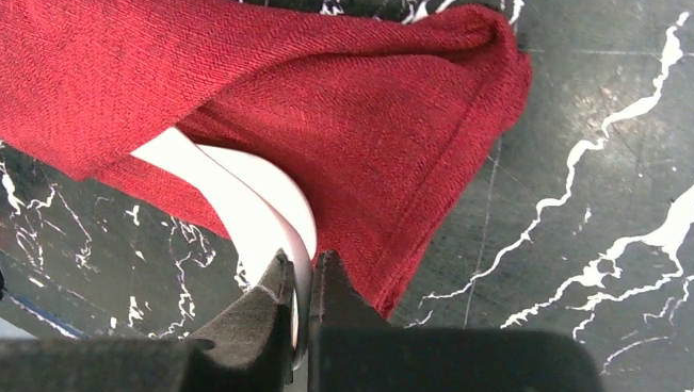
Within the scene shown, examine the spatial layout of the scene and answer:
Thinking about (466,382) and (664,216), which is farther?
(664,216)

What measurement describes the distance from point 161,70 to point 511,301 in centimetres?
16.2

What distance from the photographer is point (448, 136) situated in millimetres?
144

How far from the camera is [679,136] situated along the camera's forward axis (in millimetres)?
135

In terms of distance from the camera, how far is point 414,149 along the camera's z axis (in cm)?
15.0

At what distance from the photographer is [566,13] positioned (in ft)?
0.417

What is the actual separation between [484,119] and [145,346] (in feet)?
0.401

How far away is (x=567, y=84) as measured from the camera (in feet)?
0.451

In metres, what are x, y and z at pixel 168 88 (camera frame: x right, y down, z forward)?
(-0.061, -0.037, 0.157)

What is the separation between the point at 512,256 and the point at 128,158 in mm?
169

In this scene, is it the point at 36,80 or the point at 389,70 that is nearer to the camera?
the point at 389,70

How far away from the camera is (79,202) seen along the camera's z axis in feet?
0.869

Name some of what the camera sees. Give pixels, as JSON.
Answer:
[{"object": "white utensil", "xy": [253, 210]}]

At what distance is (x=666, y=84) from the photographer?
129 mm

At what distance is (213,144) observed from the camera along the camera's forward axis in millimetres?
187

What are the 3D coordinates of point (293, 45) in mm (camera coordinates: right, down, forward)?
(-16, -45, 138)

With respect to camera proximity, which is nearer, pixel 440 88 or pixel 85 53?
pixel 440 88

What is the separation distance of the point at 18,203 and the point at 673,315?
1.170 ft
